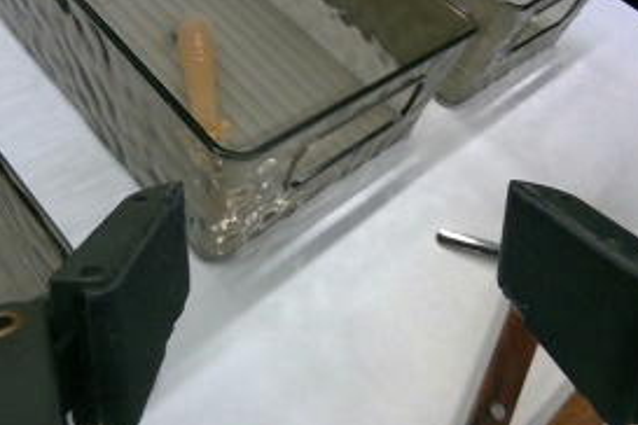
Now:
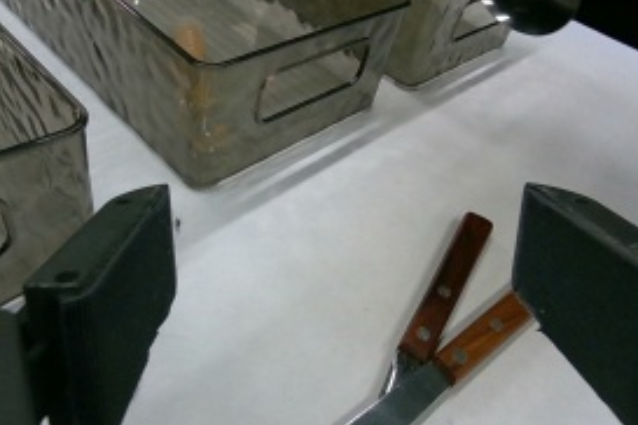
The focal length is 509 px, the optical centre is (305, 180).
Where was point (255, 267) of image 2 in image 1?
[279, 373]
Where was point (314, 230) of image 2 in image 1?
[346, 316]
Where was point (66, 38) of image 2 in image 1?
[45, 46]
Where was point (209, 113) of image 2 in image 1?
[230, 198]
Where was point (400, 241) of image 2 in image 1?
[444, 329]
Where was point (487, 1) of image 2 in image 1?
moved
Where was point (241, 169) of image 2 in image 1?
[261, 231]
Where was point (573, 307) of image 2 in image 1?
on the gripper
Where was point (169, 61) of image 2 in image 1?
[181, 134]
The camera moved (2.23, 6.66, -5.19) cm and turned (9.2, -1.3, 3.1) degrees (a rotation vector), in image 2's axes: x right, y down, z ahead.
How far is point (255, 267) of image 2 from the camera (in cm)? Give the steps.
Match in image 1: (279, 373)
Lens distortion: small
Corrected for the turn = (279, 373) rotated by (-9.2, 1.3, -3.1) degrees = (303, 474)
Disparity in y = 474 - 267 = 207 px
Pixels from centre = 474 - 180 = 294 px
Depth = (focal length * move down - pixels from centre * move ahead) / disparity = (509 * 6.66 - 294 * (-5.19)) / 207 = (3389.94 - (-1525.86)) / 207 = 4915.8 / 207 = 23.7 cm
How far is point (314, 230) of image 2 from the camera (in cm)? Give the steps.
Match in image 1: (346, 316)
Lens distortion: small
Corrected for the turn = (346, 316) rotated by (-9.2, 1.3, -3.1) degrees = (370, 406)
Disparity in y = 406 - 230 = 176 px
Pixels from centre = 406 - 180 = 226 px
Depth = (focal length * move down - pixels from centre * move ahead) / disparity = (509 * 6.66 - 226 * (-5.19)) / 176 = (3389.94 - (-1172.94)) / 176 = 4562.88 / 176 = 25.9 cm
